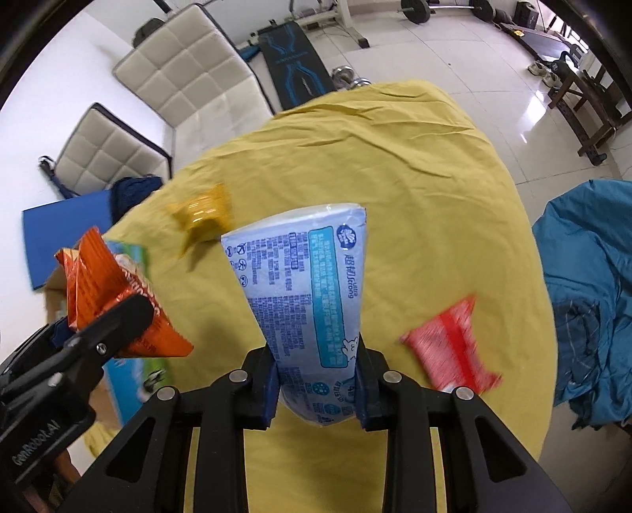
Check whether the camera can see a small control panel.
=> no
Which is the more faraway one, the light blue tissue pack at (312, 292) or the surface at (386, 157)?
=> surface at (386, 157)
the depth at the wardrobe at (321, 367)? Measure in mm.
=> no wardrobe in this image
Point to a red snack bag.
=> (450, 347)
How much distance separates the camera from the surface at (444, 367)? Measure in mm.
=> 180
